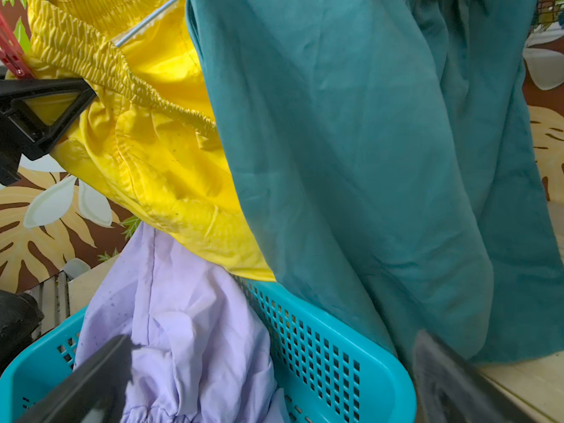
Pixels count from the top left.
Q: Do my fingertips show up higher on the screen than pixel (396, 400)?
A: yes
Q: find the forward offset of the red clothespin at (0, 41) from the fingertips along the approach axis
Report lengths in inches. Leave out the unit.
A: 7.3
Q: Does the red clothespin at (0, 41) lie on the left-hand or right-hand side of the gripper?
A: left
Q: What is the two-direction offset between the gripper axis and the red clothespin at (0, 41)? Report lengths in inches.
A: 8.5 to the left and 3.3 up
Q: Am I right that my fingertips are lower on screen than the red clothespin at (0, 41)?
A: yes
